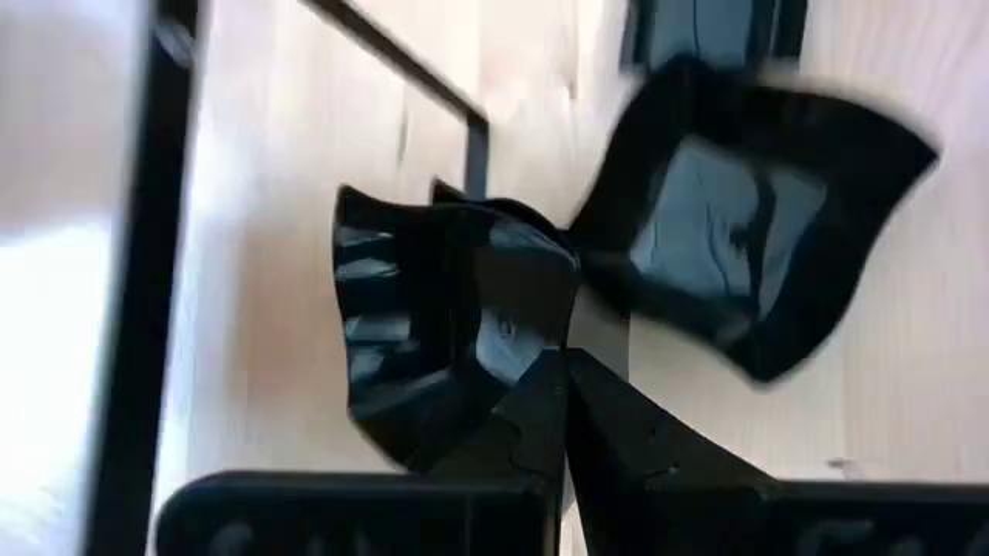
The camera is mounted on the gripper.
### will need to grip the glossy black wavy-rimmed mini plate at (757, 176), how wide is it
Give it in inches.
Looks like 3.5 inches.

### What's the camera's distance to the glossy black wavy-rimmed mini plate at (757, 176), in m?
Close to 0.161 metres.

